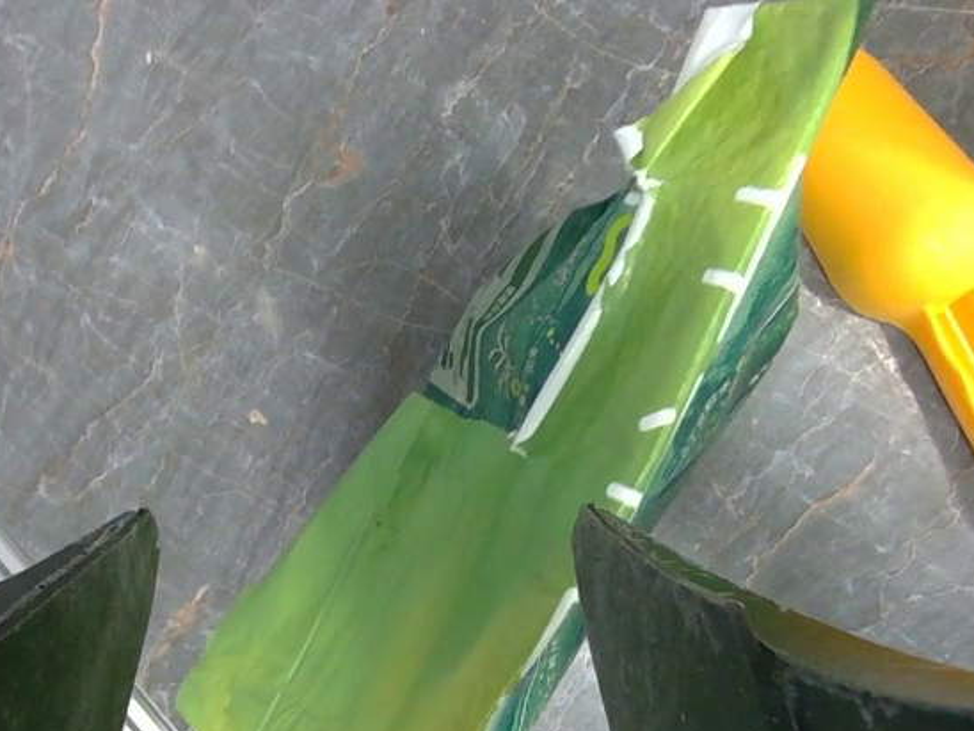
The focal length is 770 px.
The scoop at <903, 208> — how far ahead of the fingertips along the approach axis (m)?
Approx. 0.162 m.
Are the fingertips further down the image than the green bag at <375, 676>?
No.
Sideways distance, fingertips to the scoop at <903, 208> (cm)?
19.9 cm to the right.
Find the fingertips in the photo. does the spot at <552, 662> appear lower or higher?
Lower.
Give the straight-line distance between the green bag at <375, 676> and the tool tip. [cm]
Approx. 6.6 cm.
